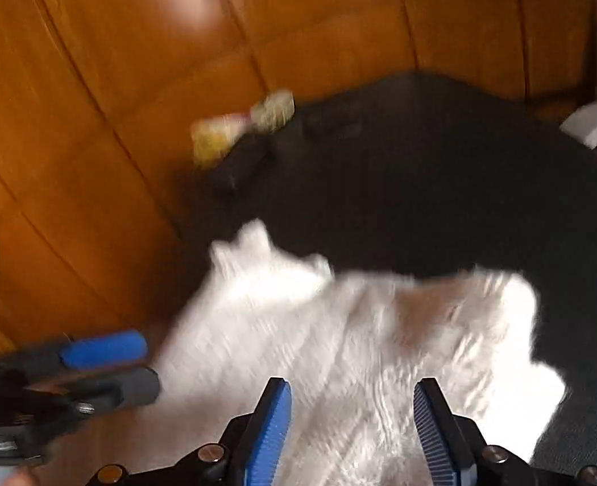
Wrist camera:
Find the depth of point column 61, row 171. -> 25.5 inches
What's the depth of point column 220, row 468 in this frame? -> 2.8 inches
Along the viewing direction, how far away is point column 357, row 36? -> 24.7 inches
Point column 544, row 349 or point column 185, row 96, farther from camera? -> point column 185, row 96
depth of point column 577, row 402 -> 4.2 inches
